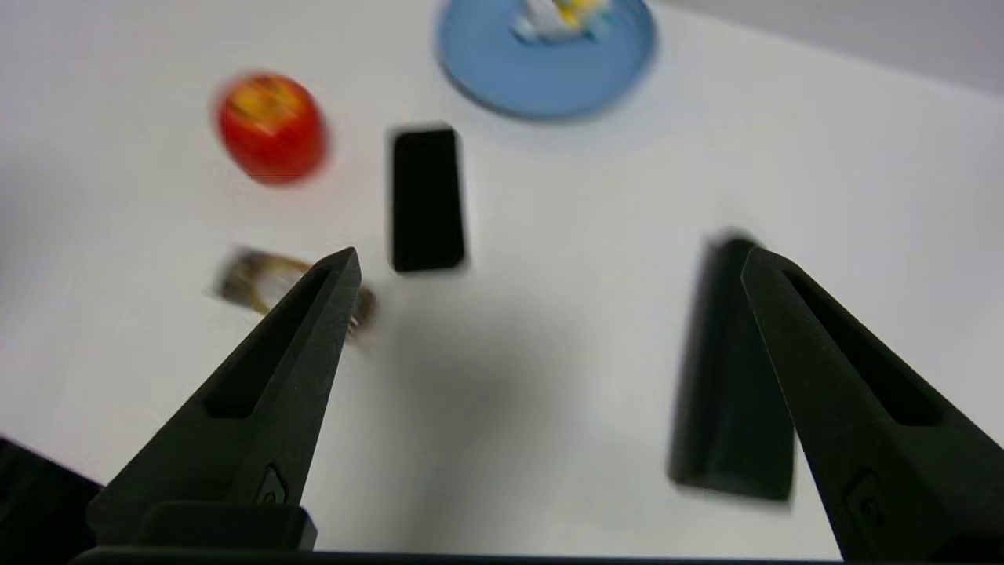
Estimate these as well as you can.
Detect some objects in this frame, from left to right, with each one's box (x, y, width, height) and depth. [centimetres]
1. black smartphone: [391, 127, 74, 145]; 35.4 cm
2. blue plate: [438, 0, 218, 120]; 46.4 cm

